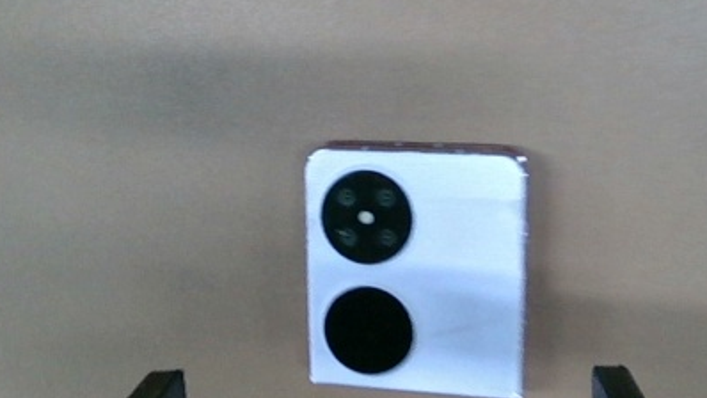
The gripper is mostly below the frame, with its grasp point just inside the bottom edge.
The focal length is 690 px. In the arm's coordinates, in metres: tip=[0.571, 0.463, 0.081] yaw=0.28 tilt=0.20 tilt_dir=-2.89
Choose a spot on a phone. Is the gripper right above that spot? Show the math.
Phone: pixel (420, 274)
Going straight down, the gripper lands at: (440, 291)
Gap right in the picture ≈ -0.007 m
Gap up in the picture ≈ 0.006 m
Picture right, in the arm's axes = (cos(yaw), sin(yaw)) = (cos(0.28), sin(0.28)) = (0.961, 0.276)
Picture up, in the arm's axes = (-sin(yaw), cos(yaw)) = (-0.276, 0.961)
Move = gap right * picture right + gap up * picture up = -0.007 * (0.961, 0.276) + 0.006 * (-0.276, 0.961) = (-0.008, 0.004) m
New position = tip + move = (0.571, 0.463) + (-0.008, 0.004) = (0.563, 0.467) m
Length of the move = sqrt((-0.008)^2 + 0.004^2) = 0.009 m
Lined up (within 0.02 m)? 0.009 < 0.02, so yes
